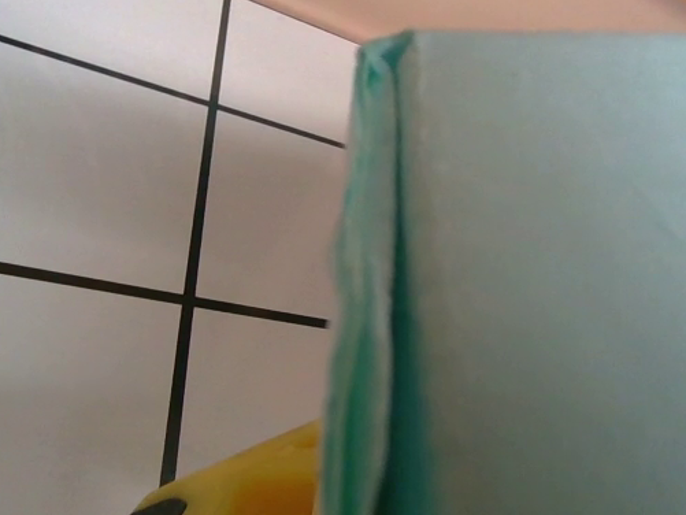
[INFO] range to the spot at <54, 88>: 20.5 cm
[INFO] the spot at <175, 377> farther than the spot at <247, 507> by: 9.6 cm
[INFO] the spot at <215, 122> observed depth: 23.3 cm
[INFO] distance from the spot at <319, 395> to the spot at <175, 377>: 4.6 cm
